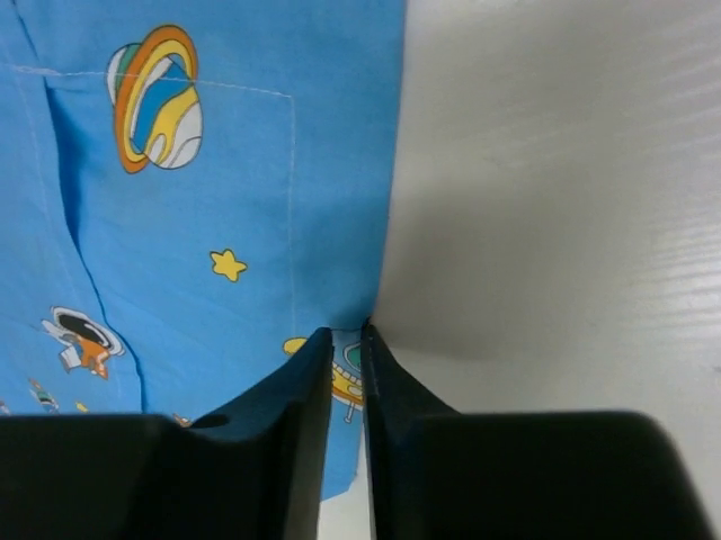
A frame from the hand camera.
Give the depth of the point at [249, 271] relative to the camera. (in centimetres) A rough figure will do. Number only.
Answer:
16
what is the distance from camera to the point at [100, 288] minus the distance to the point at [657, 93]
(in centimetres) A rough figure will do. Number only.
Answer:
12
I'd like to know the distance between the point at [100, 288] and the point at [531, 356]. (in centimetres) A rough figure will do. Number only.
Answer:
19
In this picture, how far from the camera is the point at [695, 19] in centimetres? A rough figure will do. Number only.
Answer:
8
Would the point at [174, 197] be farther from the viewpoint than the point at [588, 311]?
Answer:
Yes.
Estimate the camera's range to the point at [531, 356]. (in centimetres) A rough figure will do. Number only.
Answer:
13
